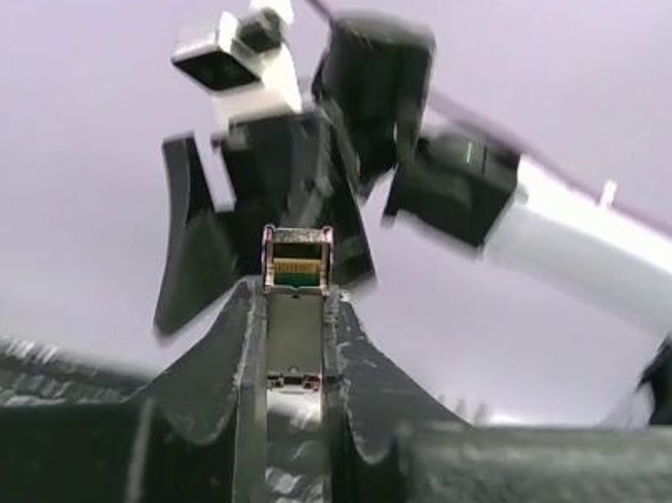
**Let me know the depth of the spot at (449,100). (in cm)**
I'd estimate 71.9 centimeters.

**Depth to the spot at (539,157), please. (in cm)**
Roughly 74.8 centimeters from the viewpoint.

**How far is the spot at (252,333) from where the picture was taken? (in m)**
0.113 meters or so.

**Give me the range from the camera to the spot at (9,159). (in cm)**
81.0 centimeters.

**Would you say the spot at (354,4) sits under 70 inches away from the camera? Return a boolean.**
true

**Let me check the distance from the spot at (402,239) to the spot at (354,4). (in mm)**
Approximately 290 millimeters.

